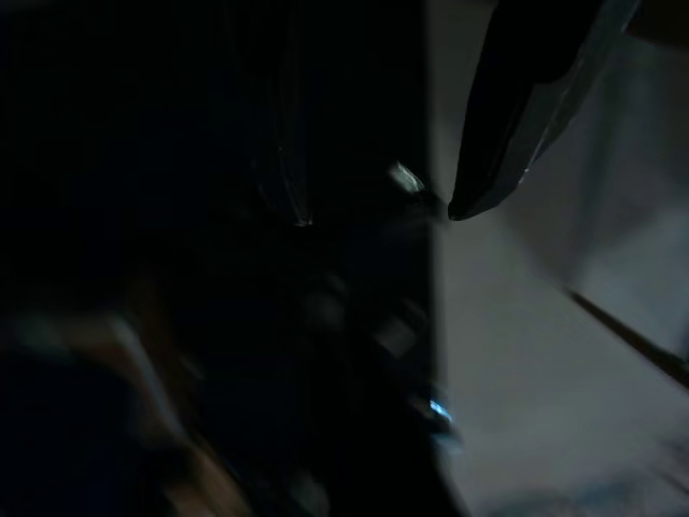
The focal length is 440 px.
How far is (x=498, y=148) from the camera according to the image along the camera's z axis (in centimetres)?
8.0

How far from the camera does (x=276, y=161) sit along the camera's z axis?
0.09 m

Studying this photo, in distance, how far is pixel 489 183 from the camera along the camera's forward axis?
88 millimetres

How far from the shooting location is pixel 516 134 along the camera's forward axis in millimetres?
76

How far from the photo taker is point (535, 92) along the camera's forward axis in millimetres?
69

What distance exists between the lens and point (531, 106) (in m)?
0.07

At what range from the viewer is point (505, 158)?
0.08 meters

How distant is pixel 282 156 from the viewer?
3.36 inches
